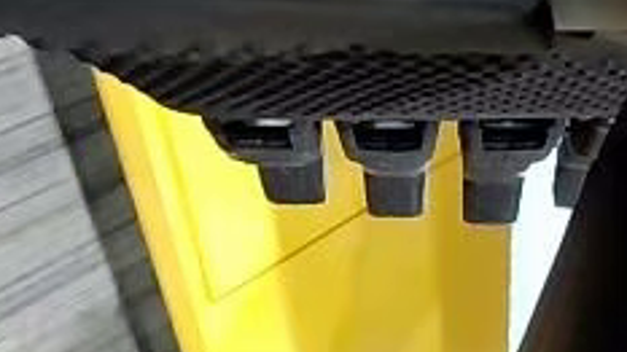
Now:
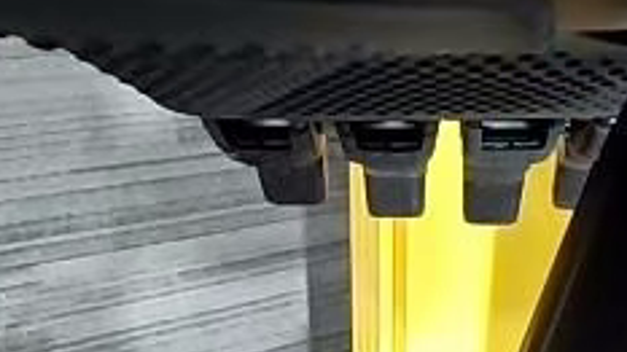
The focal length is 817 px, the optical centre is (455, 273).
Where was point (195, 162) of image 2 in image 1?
out of view
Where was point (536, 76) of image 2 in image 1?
on the gripper
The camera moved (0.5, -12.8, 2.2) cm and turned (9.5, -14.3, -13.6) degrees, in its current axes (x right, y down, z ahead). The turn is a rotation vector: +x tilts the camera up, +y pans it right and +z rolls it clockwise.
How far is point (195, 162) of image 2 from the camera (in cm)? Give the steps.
Match in image 1: out of view, so can't triangulate
Estimated depth: about 66.7 cm
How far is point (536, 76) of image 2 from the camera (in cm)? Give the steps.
Match in image 1: it moves with the camera, so can't triangulate
Estimated depth: about 8.3 cm
